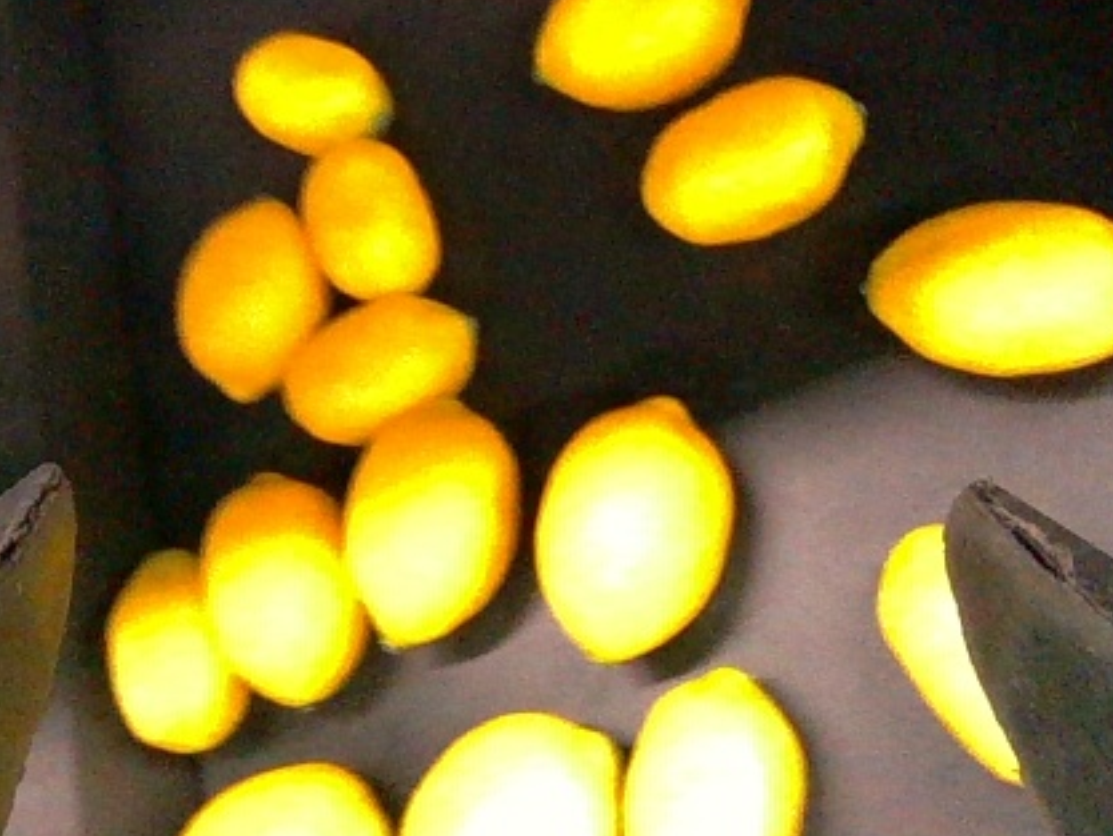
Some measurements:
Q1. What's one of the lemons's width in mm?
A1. 79 mm

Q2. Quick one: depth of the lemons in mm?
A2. 357 mm

